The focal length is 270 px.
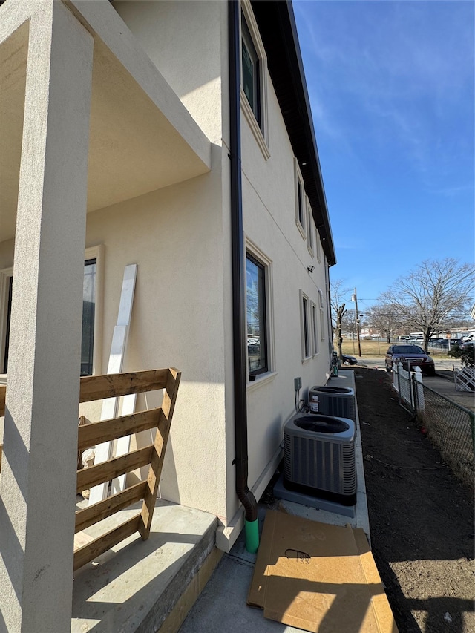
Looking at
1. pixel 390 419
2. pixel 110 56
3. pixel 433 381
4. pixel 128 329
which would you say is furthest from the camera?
pixel 433 381

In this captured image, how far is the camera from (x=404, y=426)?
628cm

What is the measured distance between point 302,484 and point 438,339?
3831 centimetres

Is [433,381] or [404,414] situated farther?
[433,381]

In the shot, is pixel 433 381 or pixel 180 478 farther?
pixel 433 381

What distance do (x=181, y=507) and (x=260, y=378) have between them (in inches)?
54.8

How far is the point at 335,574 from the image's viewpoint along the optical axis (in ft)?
6.63

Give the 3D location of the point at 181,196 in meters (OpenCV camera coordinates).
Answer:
(-0.53, -1.14, 2.58)

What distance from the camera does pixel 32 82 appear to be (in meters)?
1.26

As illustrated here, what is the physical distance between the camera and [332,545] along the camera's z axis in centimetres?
230

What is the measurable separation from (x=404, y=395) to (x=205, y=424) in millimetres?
7461

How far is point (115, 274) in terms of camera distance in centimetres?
293

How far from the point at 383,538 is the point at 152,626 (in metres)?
2.27

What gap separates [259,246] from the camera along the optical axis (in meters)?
3.27

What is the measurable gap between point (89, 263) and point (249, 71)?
10.9 ft

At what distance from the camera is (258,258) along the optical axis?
345cm

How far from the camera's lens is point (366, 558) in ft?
7.09

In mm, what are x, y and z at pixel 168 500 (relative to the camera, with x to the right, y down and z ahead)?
(-618, 1658, 2461)

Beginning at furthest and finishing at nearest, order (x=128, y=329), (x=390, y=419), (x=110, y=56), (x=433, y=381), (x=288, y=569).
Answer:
(x=433, y=381)
(x=390, y=419)
(x=128, y=329)
(x=288, y=569)
(x=110, y=56)

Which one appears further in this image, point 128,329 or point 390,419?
point 390,419

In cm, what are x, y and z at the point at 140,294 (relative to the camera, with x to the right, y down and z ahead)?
(-97, -22, 273)

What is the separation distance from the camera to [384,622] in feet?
5.47

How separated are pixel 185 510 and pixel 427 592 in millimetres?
1942
